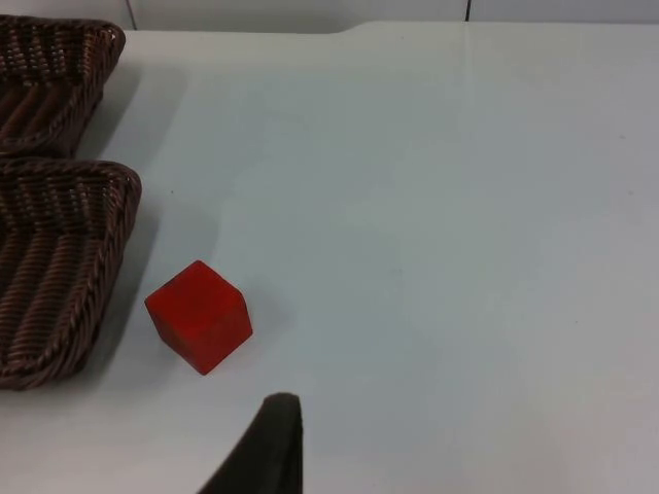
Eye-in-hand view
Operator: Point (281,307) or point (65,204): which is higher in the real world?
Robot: Point (65,204) is higher.
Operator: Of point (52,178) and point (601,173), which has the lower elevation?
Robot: It's point (601,173).
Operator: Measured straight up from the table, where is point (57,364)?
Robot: Its height is 5.7 centimetres.
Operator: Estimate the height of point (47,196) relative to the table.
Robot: It's 4.1 centimetres up.
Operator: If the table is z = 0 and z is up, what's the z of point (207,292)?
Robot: It's 5.0 centimetres up.
